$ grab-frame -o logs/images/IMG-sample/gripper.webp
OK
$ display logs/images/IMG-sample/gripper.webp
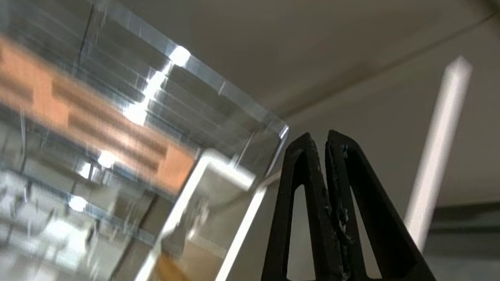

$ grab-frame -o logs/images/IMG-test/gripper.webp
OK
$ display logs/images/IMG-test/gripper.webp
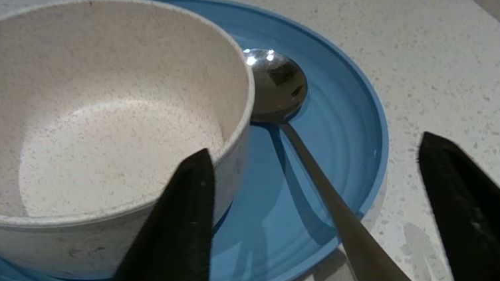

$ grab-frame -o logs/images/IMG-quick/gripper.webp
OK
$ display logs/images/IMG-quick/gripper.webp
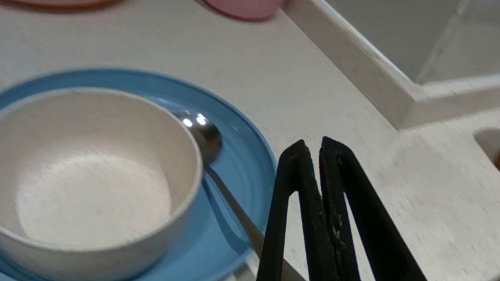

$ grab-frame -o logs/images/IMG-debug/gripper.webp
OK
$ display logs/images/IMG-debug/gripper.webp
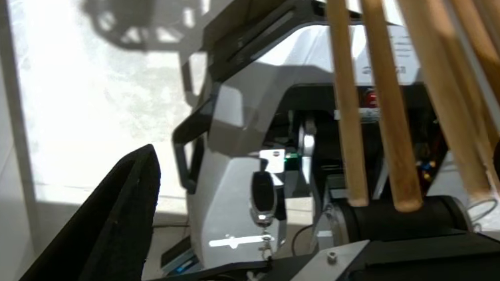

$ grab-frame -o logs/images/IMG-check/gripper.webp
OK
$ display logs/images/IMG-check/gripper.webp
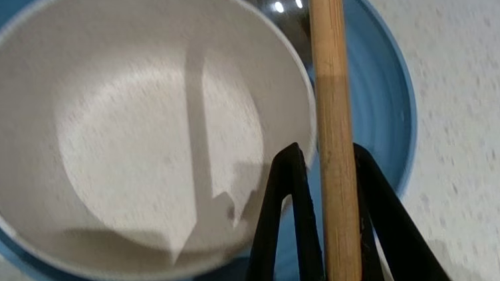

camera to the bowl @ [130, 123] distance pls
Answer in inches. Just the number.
8.0
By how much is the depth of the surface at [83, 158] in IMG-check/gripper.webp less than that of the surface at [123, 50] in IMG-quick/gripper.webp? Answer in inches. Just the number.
9.1
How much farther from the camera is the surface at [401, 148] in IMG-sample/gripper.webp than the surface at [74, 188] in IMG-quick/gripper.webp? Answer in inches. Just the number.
2.6
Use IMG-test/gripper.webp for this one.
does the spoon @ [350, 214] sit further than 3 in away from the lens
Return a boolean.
True
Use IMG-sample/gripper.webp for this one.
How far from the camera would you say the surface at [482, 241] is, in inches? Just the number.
27.5
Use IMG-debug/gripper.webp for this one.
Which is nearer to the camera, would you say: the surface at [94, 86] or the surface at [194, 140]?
surface at [194, 140]
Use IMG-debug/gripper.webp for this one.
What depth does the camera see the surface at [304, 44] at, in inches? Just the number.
21.6
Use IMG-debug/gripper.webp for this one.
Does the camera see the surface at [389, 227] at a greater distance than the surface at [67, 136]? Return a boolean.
False
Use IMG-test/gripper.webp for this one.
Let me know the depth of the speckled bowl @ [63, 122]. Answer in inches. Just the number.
8.3
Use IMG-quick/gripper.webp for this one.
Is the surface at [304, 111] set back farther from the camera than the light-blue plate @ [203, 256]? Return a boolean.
True
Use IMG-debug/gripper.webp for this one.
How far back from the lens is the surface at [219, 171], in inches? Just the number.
27.7
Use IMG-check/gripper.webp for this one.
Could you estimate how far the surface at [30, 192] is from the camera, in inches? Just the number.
6.7
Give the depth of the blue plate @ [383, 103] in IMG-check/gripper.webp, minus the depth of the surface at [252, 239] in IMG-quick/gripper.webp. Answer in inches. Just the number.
-2.0
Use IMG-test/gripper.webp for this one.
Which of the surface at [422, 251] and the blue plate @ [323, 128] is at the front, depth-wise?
surface at [422, 251]
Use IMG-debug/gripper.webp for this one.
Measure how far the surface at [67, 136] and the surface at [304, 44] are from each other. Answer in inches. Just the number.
23.9
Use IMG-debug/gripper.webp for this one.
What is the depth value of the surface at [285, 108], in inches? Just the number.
24.5
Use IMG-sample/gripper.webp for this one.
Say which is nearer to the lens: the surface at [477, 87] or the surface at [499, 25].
surface at [499, 25]
